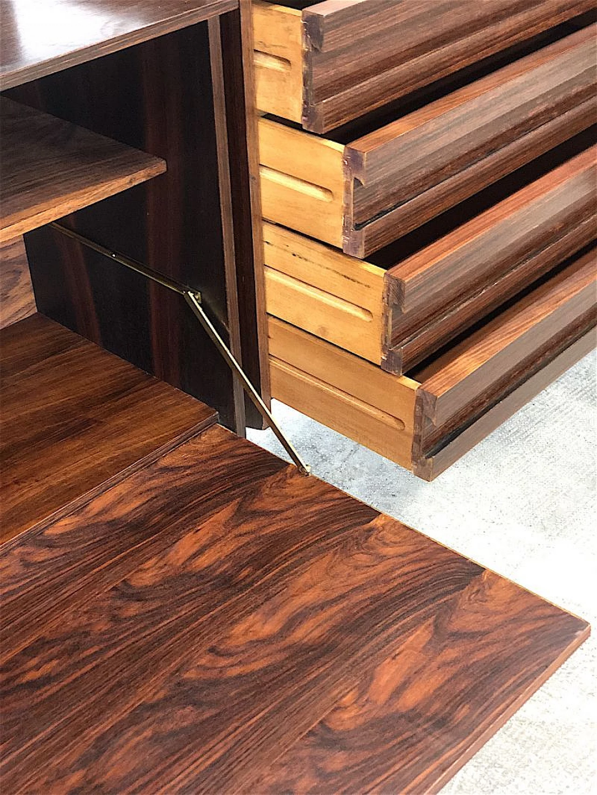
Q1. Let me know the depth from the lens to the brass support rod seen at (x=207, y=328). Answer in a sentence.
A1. Measured from the camera, the brass support rod seen at (x=207, y=328) is 1.23 m away.

